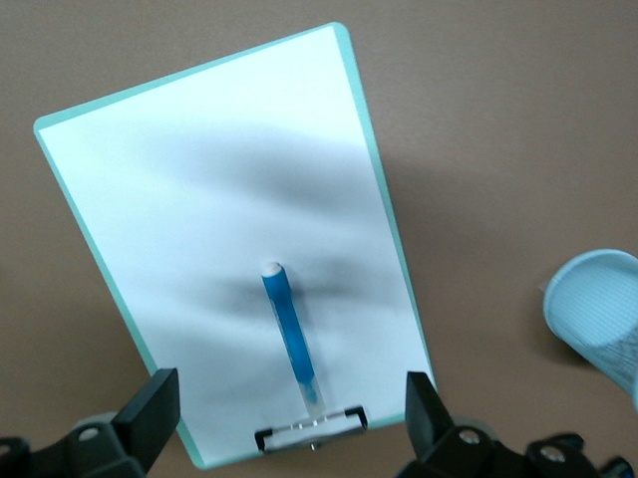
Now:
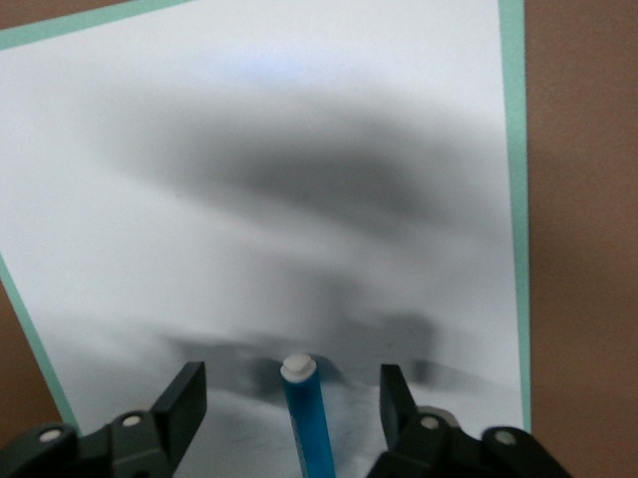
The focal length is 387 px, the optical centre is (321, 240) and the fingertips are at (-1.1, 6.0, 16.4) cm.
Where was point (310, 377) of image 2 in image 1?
[279, 273]
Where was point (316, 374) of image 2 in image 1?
[283, 273]
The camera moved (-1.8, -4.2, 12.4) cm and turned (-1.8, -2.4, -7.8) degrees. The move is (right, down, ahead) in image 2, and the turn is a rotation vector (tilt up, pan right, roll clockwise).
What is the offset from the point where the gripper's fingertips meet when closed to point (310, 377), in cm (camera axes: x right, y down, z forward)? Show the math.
Same point in image 1: (279, 273)
Lens distortion: small
Corrected for the turn = (279, 273) rotated by (1.8, 2.4, 7.8) degrees = (292, 256)
Disparity in y = 256 − 377 = -121 px
Pixels from centre = 256 − 240 = 16 px
Depth = (focal length × move down − pixels from centre × move ahead) / disparity = (387 × (-4.2) − 16 × 12.4) / (-121) = (-1625.4 − 198.4) / (-121) = -1823.8 / (-121) = 15.1 cm
Right of the camera = (x − centre x) × depth / focal length = (310 − 321) × 15.1 / 387 = -0.4 cm
Down from the camera = (y − centre y) × depth / focal length = (377 − 240) × 15.1 / 387 = 5.3 cm
Offset = (right, down, depth) − fingertips = (-0.4, 5.3, 15.1) − (-1.1, 6.0, 16.4) = (0.7, -0.7, -1.3) cm
Between the fingers? yes
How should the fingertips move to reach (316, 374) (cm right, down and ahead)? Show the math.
Same point in image 1: (283, 273)
Lens distortion: small
Corrected for the turn = (283, 273) rotated by (1.8, 2.4, 7.8) degrees = (296, 256)
Disparity in y = 256 − 374 = -118 px
Pixels from centre = 256 − 240 = 16 px
Depth = (focal length × move down − pixels from centre × move ahead) / disparity = (387 × (-4.2) − 16 × 12.4) / (-118) = (-1625.4 − 198.4) / (-118) = -1823.8 / (-118) = 15.5 cm
Right of the camera = (x − centre x) × depth / focal length = (316 − 321) × 15.5 / 387 = -0.2 cm
Down from the camera = (y − centre y) × depth / focal length = (374 − 240) × 15.5 / 387 = 5.4 cm
Offset = (right, down, depth) − fingertips = (-0.2, 5.4, 15.5) − (-1.1, 6.0, 16.4) = (0.9, -0.6, -0.9) cm
Between the fingers? yes
